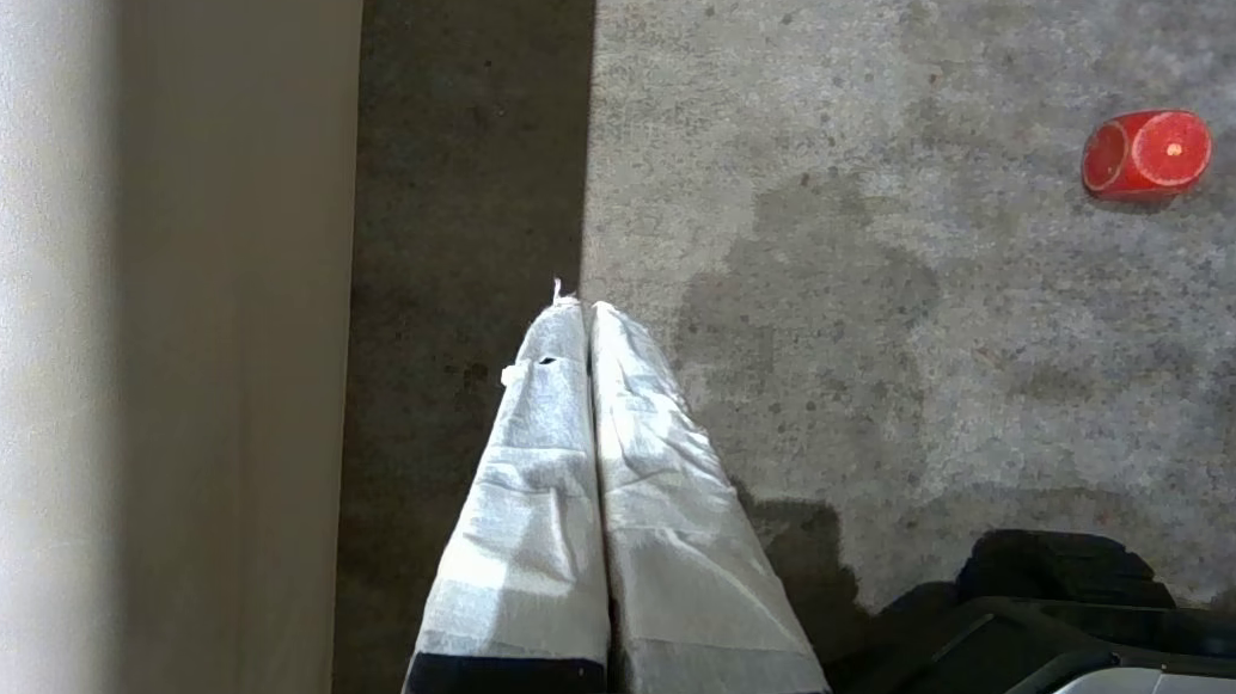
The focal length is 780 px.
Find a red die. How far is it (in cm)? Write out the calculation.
Position in the image: (1148, 153)
Endpoints: (1146, 110), (1146, 201)
Apparent size = 201 - 110 = 91 px
Actual size: about 5.7 cm
Distance = focal length * actual size / apparent size = 780 * 5.7 / 91 = 48.9 cm
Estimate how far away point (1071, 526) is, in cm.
55.7
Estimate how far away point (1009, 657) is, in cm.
33.8
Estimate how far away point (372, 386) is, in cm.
56.7
